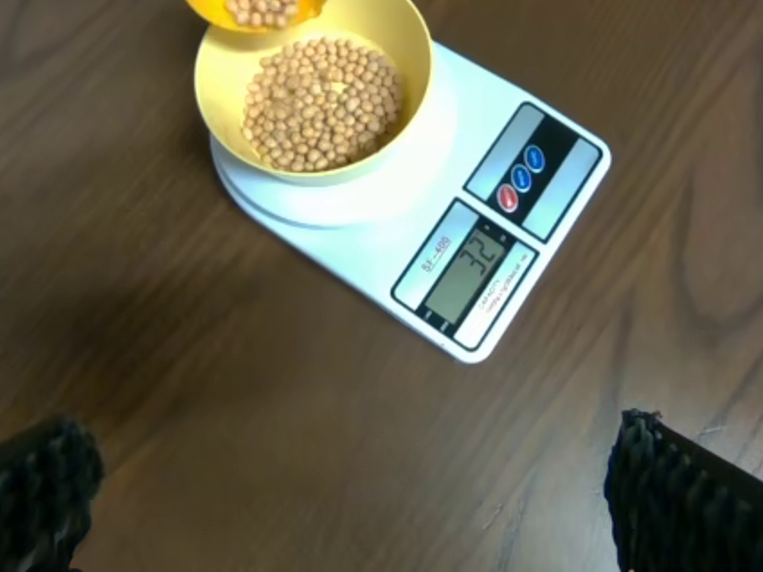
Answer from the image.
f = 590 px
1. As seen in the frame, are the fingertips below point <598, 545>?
no
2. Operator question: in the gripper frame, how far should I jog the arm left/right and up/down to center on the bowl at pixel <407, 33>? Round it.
right: 3 cm, then up: 4 cm
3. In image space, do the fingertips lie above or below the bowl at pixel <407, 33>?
below
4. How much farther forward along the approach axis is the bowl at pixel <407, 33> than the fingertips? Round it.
25 cm
